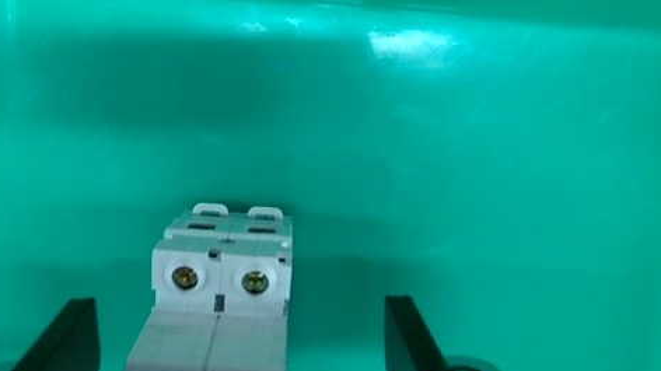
**Question:** Can you see the breaker?
**Answer:** yes

